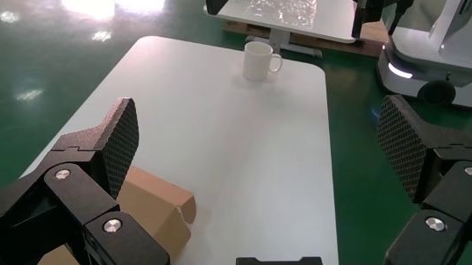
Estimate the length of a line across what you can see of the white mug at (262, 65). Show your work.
True size ≈ 8.4 cm
Endpoints: (262, 43), (262, 80)
Apparent size = 80 − 43 = 37 px
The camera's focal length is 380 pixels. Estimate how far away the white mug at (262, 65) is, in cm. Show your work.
Depth = focal length × true size ÷ apparent size = 380 × 8.4 ÷ 37 = 86.3 cm
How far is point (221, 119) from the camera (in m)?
0.77
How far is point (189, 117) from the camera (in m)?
0.77
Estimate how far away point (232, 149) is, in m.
0.71
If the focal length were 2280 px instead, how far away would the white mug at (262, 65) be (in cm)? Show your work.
Depth = focal length × true size ÷ apparent size = 2280 × 8.4 ÷ 37 = 517.6 cm
